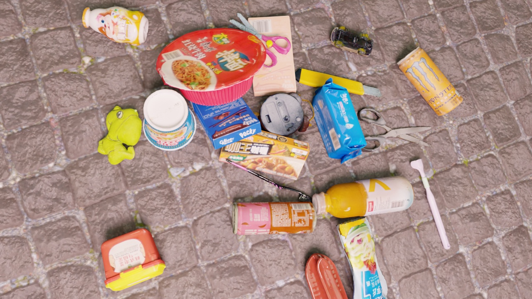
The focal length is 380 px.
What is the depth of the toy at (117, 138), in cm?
67.8
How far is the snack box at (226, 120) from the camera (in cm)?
67.6
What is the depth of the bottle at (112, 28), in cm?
69.7
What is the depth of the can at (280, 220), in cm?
69.1
